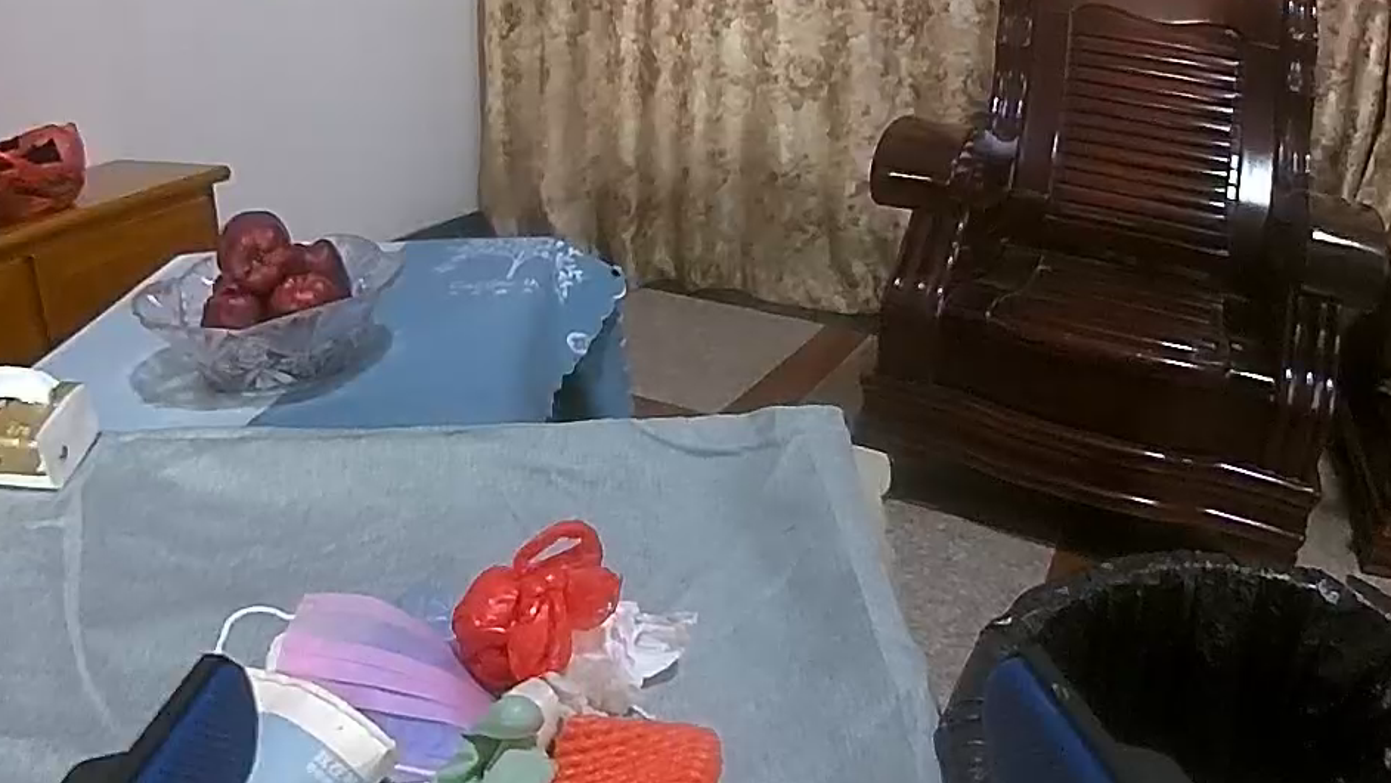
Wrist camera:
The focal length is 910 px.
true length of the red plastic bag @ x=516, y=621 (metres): 0.081
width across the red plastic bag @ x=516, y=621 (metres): 0.052
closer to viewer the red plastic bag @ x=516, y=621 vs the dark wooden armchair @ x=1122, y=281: red plastic bag
